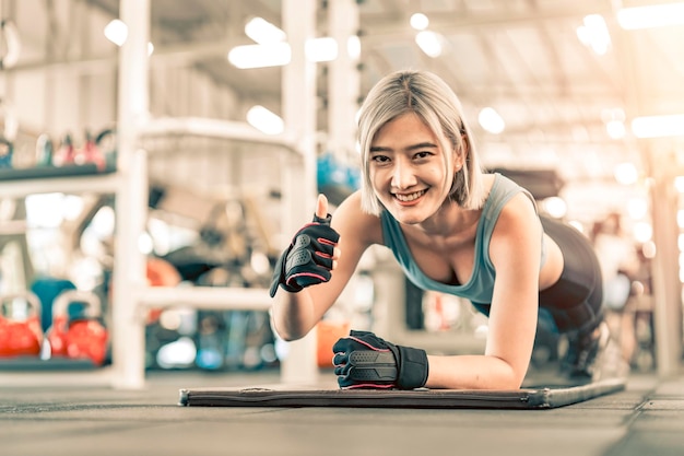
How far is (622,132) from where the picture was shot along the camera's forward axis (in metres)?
11.8

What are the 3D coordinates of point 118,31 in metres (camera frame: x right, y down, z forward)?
(-2.75, -2.42, 9.80)

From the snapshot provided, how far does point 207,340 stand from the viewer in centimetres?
524

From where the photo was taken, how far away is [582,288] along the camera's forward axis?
2.20 m

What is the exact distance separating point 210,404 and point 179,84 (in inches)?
427

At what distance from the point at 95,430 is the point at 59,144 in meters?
2.25

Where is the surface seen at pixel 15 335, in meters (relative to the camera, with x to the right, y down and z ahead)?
(-1.24, 0.41, 3.02)

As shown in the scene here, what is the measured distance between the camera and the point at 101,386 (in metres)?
2.72

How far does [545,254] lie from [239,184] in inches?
464

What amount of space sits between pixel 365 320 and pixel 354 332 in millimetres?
3633

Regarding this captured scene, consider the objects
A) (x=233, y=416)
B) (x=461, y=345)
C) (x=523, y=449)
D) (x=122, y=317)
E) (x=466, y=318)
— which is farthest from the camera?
(x=466, y=318)

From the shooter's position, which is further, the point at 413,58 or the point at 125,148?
the point at 413,58

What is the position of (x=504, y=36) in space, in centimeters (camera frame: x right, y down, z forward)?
(204, -240, 1000)

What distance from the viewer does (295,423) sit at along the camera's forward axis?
1.09 meters

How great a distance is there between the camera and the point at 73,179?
9.55ft

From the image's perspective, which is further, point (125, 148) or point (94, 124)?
point (94, 124)

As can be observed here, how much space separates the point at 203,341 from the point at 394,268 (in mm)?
1404

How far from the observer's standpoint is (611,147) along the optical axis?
1343 cm

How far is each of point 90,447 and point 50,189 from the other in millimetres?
2296

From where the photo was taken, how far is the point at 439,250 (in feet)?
5.66

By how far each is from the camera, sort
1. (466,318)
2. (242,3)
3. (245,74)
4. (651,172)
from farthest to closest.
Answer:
(245,74) > (242,3) > (466,318) > (651,172)

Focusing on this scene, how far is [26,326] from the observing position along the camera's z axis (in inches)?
120

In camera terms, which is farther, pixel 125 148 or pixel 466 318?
pixel 466 318
